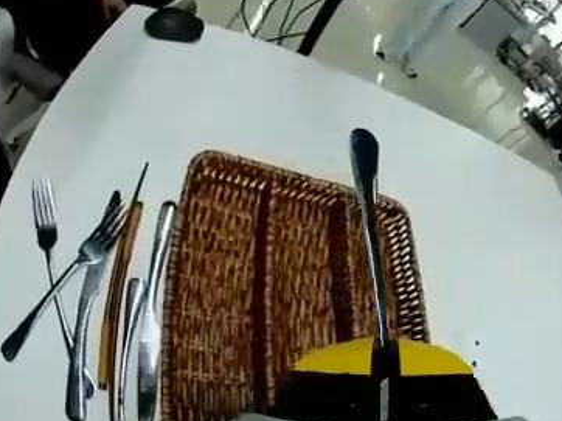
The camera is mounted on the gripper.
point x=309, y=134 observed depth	45 cm
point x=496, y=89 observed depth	324 cm
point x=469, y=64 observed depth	328 cm
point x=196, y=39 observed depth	46 cm
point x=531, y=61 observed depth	383 cm
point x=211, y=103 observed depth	42 cm
